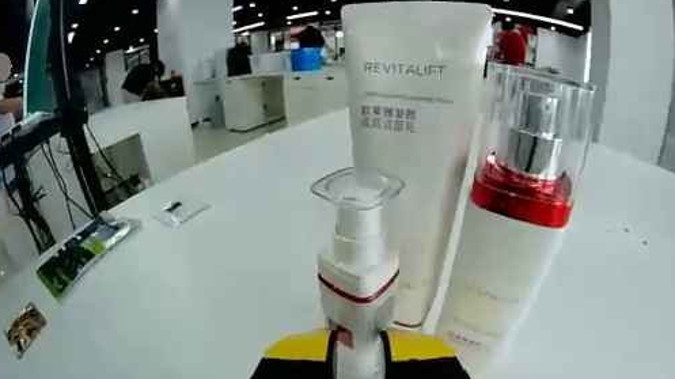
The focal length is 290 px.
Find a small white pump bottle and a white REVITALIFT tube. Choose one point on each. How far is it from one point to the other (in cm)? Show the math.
Small white pump bottle: pixel (356, 279), depth ≈ 9.6 cm
White REVITALIFT tube: pixel (417, 141), depth ≈ 10.0 cm
Offset in the image plane ≈ 5.3 cm
Depth offset = 10.0 - 9.6 = 0.4 cm
Distance = √(offset in the image plane² + depth offset²) = √(5.3² + 0.4²) = 5.3 cm
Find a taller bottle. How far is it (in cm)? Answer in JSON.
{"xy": [526, 211], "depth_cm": 8.0}
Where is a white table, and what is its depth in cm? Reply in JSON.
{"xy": [167, 319], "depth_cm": 17.3}
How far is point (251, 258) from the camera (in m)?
0.24
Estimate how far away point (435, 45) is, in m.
0.09
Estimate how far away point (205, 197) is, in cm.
34.6
